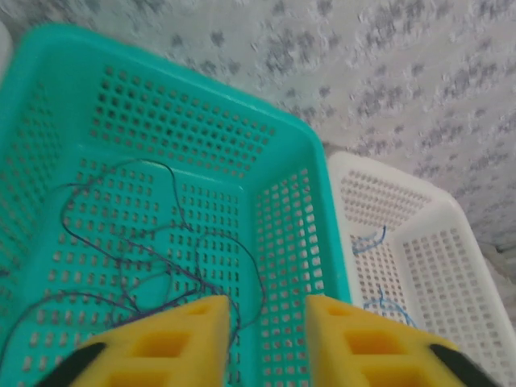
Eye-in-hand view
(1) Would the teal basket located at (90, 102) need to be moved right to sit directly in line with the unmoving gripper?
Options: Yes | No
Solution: Yes
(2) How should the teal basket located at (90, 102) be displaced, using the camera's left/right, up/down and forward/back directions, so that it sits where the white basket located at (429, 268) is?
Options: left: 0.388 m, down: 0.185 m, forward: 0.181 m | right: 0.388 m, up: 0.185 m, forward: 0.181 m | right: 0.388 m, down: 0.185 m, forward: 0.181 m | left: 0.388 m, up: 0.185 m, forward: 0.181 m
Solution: right: 0.388 m, down: 0.185 m, forward: 0.181 m
